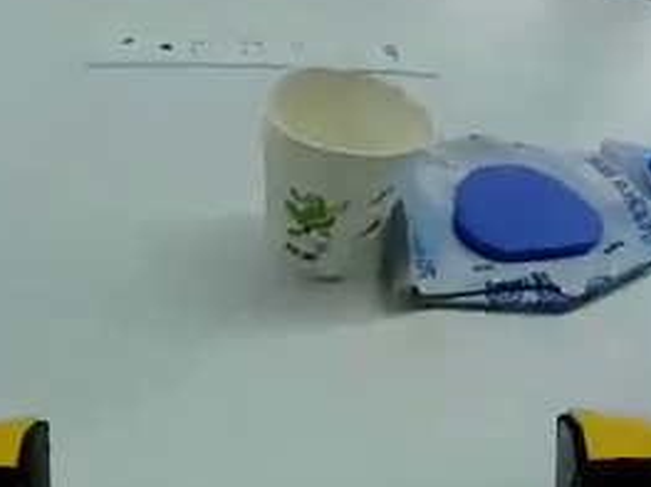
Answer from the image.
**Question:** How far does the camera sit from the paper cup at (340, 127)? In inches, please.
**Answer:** The depth is 9.3 in.

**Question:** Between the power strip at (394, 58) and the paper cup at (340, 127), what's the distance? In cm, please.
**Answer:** Approximately 23.7 cm.

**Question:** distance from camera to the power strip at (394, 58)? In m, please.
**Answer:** Estimated at 0.447 m.

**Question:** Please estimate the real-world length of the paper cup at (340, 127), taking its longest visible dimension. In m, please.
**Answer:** I'd say 0.087 m.

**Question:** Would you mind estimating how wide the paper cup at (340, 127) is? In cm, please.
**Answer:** I'd estimate 6.0 cm.

